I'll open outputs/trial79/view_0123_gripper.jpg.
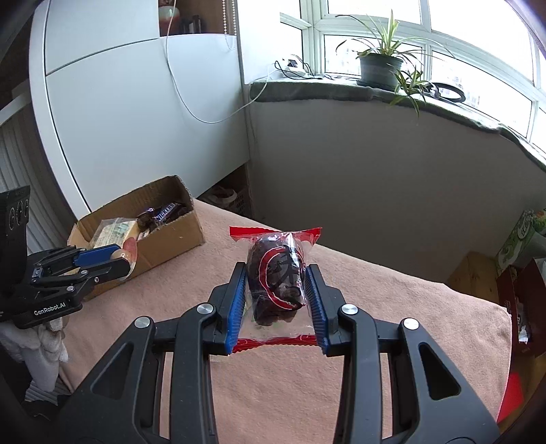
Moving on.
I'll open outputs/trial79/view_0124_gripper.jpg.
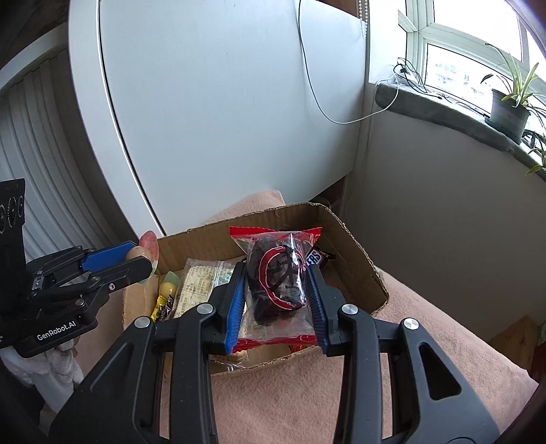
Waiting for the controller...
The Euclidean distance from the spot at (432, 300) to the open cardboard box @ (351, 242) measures 742 mm.
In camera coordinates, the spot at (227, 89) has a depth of 268 mm.
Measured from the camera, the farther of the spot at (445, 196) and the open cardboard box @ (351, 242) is the spot at (445, 196).
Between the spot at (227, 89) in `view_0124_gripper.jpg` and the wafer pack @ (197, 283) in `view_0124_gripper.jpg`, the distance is 269 mm.
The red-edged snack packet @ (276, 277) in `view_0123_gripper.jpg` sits 96 mm from the camera.
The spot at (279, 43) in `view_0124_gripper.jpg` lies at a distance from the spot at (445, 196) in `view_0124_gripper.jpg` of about 581 mm.
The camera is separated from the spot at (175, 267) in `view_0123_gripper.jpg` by 287 mm.
